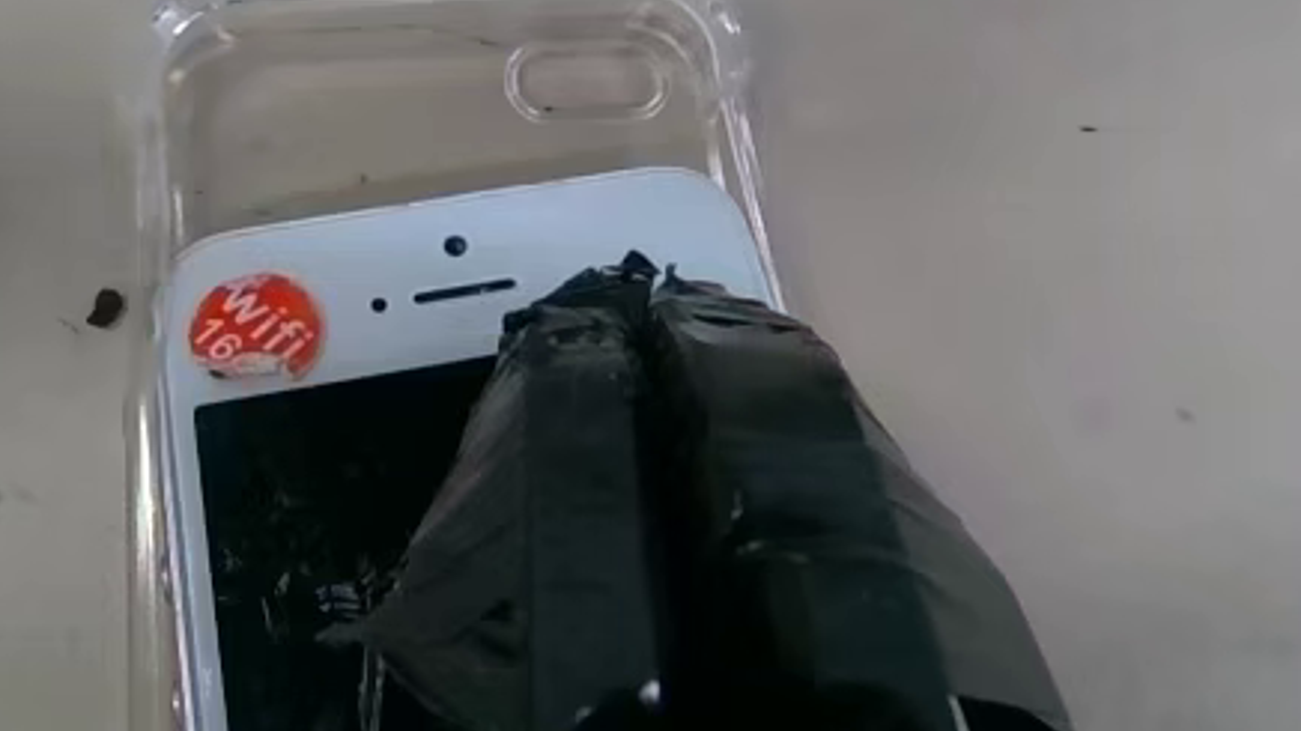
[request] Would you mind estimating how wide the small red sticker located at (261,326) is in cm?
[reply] 1.1 cm
